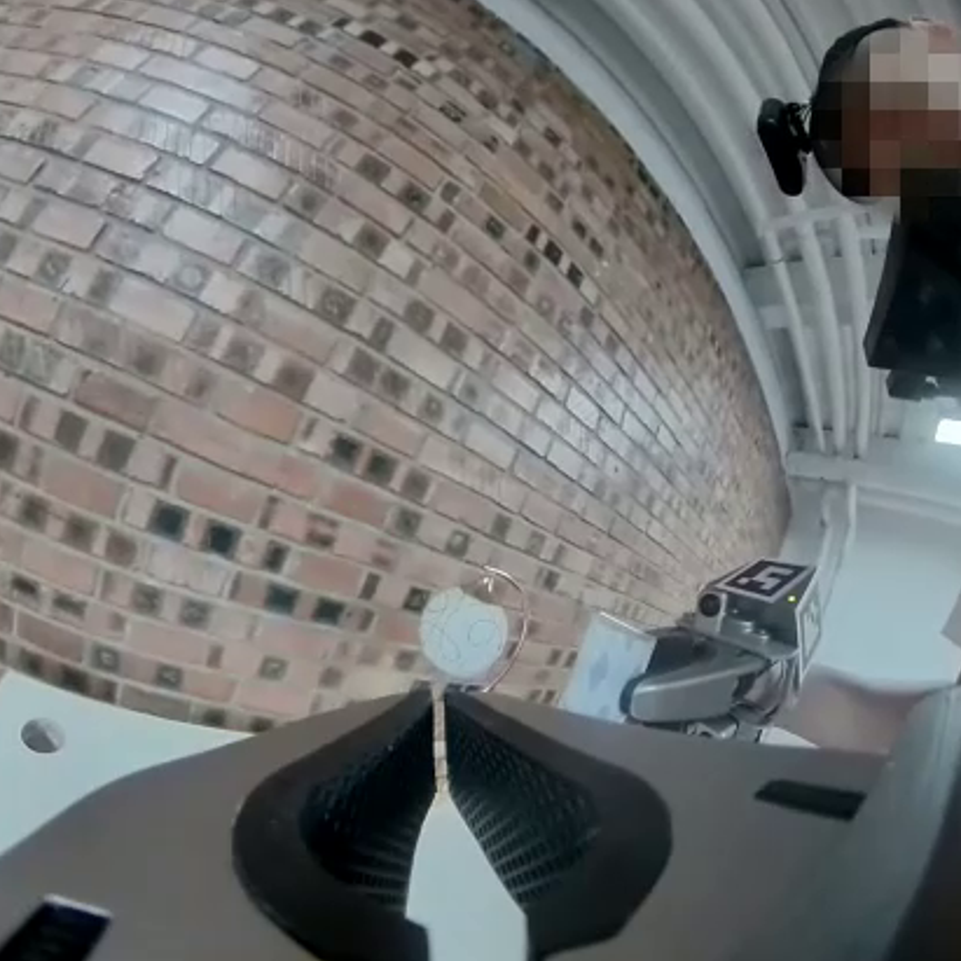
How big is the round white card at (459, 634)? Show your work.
Real size ≈ 13.4 cm
Opposite edges: (422, 615), (501, 655)
Apparent size = √((501 - 422)² + (655 - 615)²) = 89 px
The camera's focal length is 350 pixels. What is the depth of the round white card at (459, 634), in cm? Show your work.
Depth = focal length × real size / apparent size = 350 × 13.4 / 89 = 52.7 cm
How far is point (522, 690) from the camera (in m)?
0.816
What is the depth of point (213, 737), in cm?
42.5
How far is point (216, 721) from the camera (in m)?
0.481
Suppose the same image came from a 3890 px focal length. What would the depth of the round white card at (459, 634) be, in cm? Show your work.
Depth = focal length × real size / apparent size = 3890 × 13.4 / 89 = 585.7 cm
